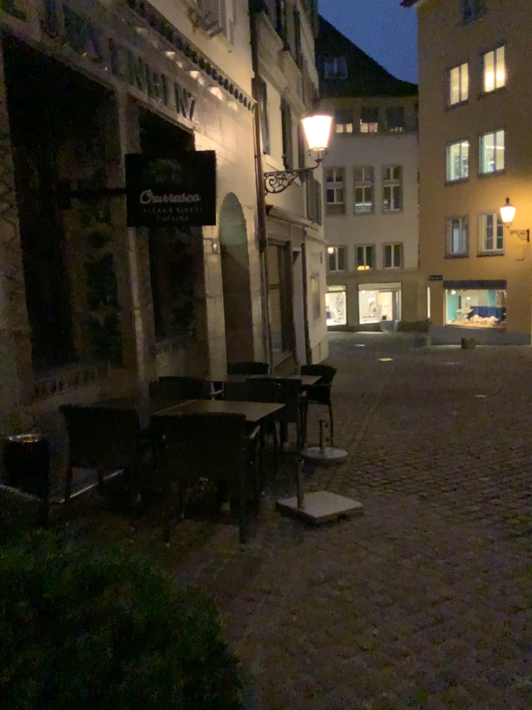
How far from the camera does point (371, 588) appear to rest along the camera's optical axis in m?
2.80

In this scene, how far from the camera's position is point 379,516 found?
12.4 feet

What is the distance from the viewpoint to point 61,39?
4270 millimetres

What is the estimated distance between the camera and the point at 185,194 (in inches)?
190

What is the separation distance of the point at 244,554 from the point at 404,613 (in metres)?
1.03

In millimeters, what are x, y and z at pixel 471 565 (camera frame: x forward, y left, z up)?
(2975, -1051, -1113)

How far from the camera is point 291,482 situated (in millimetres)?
4676

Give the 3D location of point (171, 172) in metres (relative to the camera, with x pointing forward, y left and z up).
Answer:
(4.86, 0.77, 1.46)

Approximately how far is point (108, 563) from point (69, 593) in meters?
0.09

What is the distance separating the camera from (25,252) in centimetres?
380

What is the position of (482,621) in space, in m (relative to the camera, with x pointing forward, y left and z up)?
(2.44, -0.91, -1.14)

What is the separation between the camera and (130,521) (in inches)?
148

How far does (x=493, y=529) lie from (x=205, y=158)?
3.58 metres

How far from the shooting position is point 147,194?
486 centimetres

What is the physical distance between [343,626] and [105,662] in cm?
178

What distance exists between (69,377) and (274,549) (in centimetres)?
234

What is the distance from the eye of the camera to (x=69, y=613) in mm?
956
